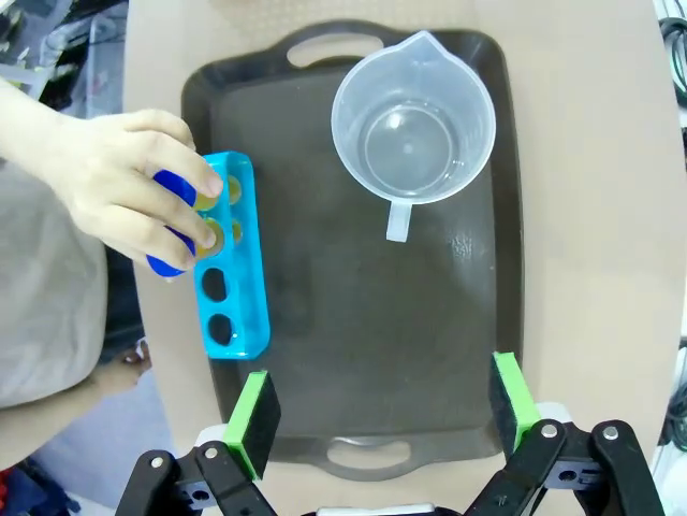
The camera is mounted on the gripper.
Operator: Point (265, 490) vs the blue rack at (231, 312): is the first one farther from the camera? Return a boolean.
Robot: True
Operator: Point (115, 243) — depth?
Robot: 202 mm
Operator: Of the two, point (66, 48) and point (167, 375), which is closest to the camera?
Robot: Point (167, 375)
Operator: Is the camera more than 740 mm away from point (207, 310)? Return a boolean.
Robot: False
